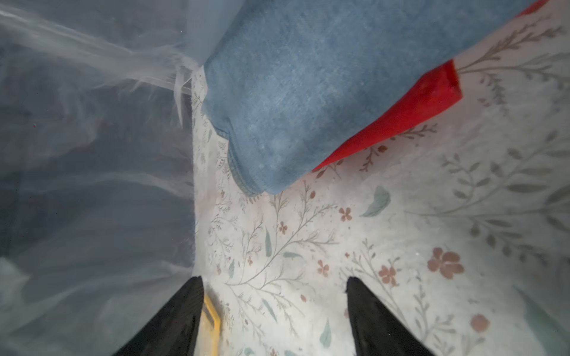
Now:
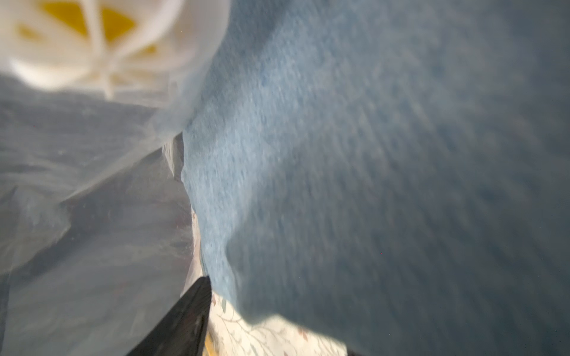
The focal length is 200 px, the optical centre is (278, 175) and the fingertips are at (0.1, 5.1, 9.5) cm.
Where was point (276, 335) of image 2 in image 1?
[293, 282]
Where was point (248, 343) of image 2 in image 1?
[259, 299]
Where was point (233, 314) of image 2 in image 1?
[242, 275]
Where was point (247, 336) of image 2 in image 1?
[258, 292]
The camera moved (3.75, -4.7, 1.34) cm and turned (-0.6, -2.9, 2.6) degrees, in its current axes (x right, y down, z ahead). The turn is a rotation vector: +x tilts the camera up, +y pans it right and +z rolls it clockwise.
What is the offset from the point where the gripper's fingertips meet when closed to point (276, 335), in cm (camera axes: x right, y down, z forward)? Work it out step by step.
Match in image 1: (293, 282)
Lens distortion: small
Corrected for the turn = (293, 282) rotated by (0.6, 2.9, -2.6) degrees = (308, 279)
Parallax in y = 279 - 335 = -56 px
Pixels from centre = 279 - 175 = 104 px
Depth = (focal length * move down - pixels from centre * move ahead) / parallax = (200 * (-4.7) - 104 * 1.34) / (-56) = (-940 - 139.36) / (-56) = -1079.36 / (-56) = 19.3 cm
Right of the camera: about -0.1 cm
Down from the camera: about 14.4 cm
From the fingertips = (right, down, depth) - fingertips = (-0.1, 14.4, 19.3) - (0.1, 5.1, 9.5) = (-0.2, 9.3, 9.8) cm
Would the fingertips close on that exact spot? no
